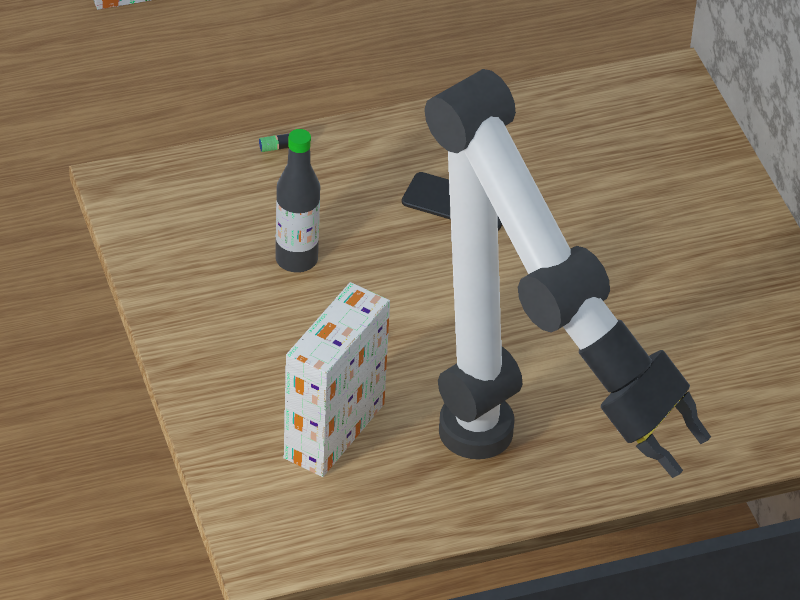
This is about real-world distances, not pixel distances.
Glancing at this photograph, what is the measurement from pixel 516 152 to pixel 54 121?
1844 mm

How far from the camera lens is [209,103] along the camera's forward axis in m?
5.56

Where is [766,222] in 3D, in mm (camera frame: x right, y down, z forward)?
(526, -111, 4520)

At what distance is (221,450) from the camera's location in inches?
164.24

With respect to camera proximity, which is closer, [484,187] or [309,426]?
[484,187]

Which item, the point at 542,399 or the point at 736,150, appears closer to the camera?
the point at 542,399

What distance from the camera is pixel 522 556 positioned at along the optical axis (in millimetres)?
4860

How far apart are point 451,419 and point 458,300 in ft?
0.72

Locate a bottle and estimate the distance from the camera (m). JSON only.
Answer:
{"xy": [298, 208], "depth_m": 4.322}

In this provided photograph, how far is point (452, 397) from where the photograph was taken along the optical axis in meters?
4.13

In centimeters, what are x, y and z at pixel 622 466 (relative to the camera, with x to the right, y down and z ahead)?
(29.5, 22.1, 418.1)

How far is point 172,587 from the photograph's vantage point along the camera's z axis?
188.54 inches

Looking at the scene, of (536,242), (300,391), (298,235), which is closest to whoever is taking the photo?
(536,242)

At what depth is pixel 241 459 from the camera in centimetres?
416.2

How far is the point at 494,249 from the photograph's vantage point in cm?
397.6

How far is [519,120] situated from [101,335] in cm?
89.3

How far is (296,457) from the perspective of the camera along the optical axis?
4.15 meters

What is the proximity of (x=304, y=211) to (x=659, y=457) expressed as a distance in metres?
0.76
